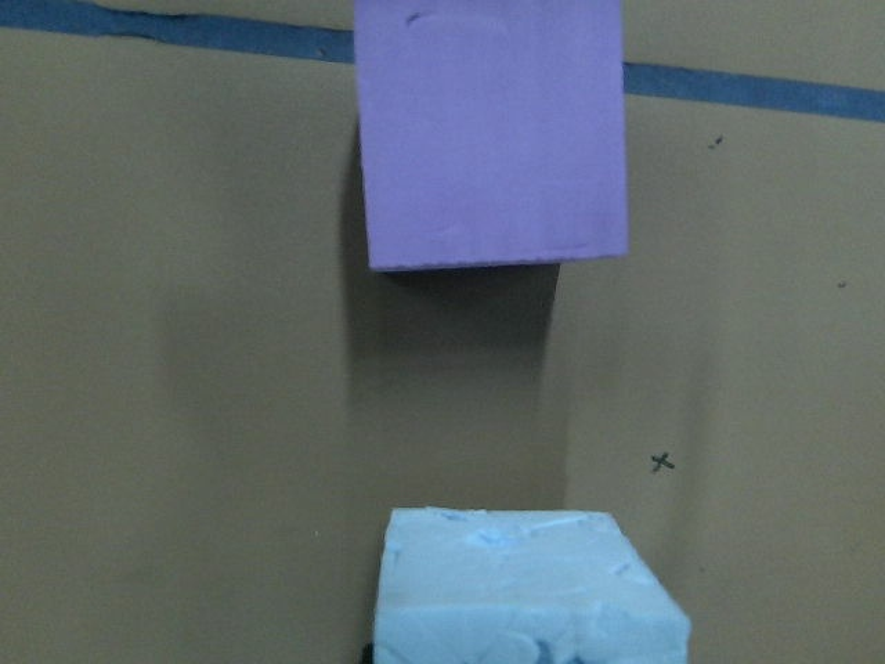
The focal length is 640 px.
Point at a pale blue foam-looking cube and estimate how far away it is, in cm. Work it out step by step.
Position in the image: (480, 587)
Opposite edges: (379, 585), (660, 585)
Size in pixels = 660 - 379 = 281 px
Real size ≈ 6.0 cm
Distance = focal length · real size / size in pixels = 640 · 6.0 / 281 = 13.7 cm
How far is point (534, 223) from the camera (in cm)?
14.7
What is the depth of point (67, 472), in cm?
19.9
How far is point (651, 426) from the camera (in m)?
0.213
